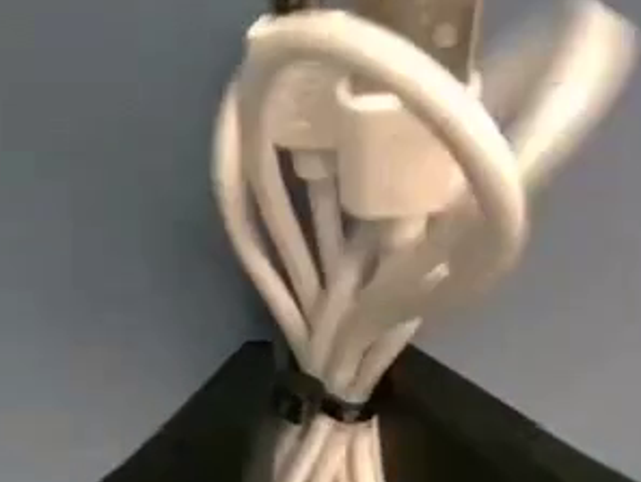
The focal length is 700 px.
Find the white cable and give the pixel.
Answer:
(355, 156)

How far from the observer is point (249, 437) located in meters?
0.070

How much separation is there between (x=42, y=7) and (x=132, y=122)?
0.018 meters

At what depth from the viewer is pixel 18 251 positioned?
10.1 centimetres

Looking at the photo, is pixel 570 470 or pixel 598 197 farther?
pixel 598 197

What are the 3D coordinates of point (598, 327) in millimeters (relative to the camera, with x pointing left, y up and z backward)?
(-47, -15, -121)

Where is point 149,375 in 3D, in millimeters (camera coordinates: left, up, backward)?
(28, -22, -114)

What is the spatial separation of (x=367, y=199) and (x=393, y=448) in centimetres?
3.4

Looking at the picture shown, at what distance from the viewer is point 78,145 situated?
0.309ft

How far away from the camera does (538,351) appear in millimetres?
121

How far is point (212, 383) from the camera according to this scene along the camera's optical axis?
8.4cm

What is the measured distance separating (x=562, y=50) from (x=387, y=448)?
57 millimetres

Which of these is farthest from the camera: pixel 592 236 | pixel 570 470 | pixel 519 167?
pixel 592 236

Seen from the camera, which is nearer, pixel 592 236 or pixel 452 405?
pixel 452 405

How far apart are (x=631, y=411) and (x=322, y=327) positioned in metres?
0.071

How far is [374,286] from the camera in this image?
91 millimetres

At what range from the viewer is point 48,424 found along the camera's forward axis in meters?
0.117

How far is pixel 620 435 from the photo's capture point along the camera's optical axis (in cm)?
13.4
